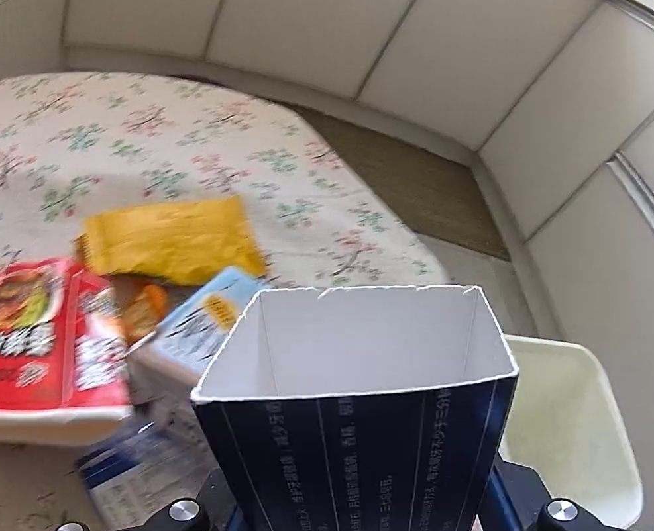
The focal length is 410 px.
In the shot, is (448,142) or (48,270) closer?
(48,270)

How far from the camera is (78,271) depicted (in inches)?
6.92

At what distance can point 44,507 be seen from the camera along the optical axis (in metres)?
0.15

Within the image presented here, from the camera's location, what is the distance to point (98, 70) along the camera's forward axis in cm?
86.8

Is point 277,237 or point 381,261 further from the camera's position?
point 381,261

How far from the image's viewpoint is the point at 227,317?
22.4 centimetres

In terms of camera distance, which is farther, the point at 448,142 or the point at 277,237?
the point at 448,142

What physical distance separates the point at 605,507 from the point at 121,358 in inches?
19.70

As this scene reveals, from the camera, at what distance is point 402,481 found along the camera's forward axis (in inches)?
2.87

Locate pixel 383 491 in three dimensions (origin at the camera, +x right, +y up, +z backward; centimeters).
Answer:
(1.1, -4.6, -7.4)

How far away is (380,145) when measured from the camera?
1.06 meters

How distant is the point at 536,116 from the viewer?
2.995 feet

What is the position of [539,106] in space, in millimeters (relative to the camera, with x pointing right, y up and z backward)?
(530, 440, -909)

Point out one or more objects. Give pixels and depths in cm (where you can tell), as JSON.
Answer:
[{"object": "bin", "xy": [569, 430], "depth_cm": 41.6}, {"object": "dark blue open-ended carton", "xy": [370, 436], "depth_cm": 6.7}, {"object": "red food box", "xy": [26, 343], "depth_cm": 13.5}, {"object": "yellow packet", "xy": [171, 241], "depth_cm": 26.6}, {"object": "flowered tablecloth", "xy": [19, 165]}]

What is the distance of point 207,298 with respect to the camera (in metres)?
0.22

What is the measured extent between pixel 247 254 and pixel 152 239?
77 millimetres

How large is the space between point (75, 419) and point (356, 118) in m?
1.06

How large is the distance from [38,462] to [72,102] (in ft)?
1.13
